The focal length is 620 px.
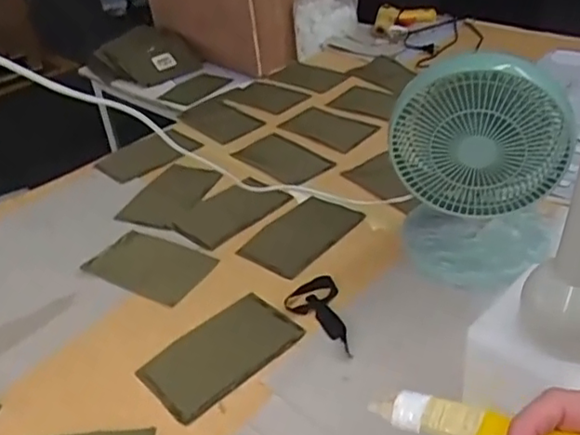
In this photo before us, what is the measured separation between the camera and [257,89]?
138.0 cm

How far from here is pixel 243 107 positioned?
51.22 inches

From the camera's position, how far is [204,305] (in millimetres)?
859

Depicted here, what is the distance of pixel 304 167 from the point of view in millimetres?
1165

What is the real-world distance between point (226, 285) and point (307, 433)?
0.27m

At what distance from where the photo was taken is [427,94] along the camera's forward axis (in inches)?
28.71

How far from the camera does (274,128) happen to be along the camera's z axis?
1203 mm

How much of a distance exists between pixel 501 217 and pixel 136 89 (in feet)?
3.42

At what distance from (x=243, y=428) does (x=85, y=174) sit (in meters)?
0.63

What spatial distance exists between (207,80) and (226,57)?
0.281 ft

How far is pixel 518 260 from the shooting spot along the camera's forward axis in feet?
2.72

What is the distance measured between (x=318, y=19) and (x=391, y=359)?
912 millimetres

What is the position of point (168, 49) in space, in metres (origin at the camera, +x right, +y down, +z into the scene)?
(-0.322, -0.447, 1.647)

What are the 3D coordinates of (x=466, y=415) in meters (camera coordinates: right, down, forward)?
(0.099, 0.110, 0.343)

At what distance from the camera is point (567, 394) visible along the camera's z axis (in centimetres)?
31.7

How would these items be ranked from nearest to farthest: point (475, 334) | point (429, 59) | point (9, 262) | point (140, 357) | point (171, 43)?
point (475, 334)
point (140, 357)
point (9, 262)
point (429, 59)
point (171, 43)

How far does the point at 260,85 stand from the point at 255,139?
22.2cm

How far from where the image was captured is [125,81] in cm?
157.8

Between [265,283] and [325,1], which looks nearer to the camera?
[265,283]

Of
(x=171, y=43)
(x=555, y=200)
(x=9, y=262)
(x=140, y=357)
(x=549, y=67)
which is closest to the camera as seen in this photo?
(x=140, y=357)

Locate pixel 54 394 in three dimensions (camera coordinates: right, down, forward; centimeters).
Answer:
(-28.5, 21.4, 76.3)

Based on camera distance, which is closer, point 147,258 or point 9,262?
point 147,258

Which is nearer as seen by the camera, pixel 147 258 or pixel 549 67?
pixel 147 258
